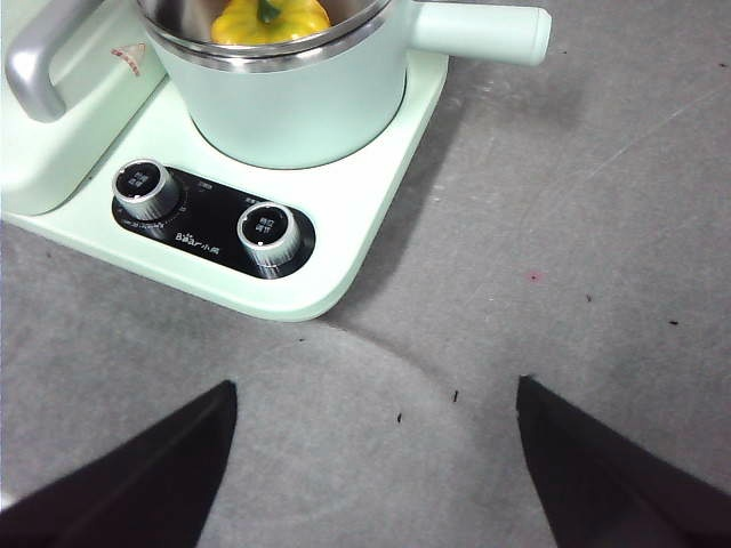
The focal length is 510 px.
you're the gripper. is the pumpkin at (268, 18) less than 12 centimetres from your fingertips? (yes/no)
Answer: no
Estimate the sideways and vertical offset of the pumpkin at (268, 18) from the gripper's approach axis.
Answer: 6.5 centimetres to the left and 10.2 centimetres up
